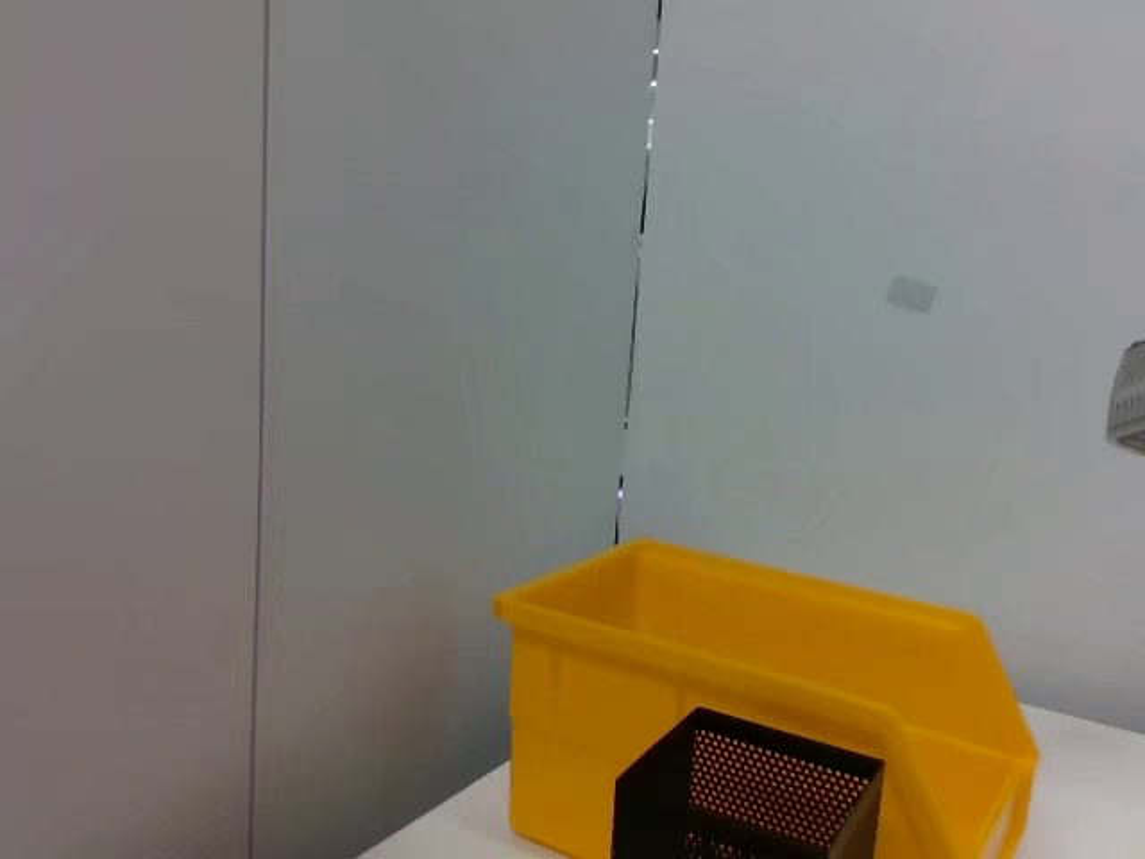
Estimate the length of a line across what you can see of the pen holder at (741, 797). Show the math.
Real size ≈ 9.0 cm
Edge pixels: (616, 782), (882, 782)
Size in the image = 882 − 616 = 266 px
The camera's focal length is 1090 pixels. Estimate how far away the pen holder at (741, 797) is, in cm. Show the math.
Depth = focal length × real size / size in the image = 1090 × 9.0 / 266 = 36.9 cm
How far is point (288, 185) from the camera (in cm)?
47.5
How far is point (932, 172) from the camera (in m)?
0.729
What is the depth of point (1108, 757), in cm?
64.9
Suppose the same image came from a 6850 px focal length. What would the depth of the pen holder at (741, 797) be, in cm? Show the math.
Depth = focal length × real size / size in the image = 6850 × 9.0 / 266 = 231.8 cm
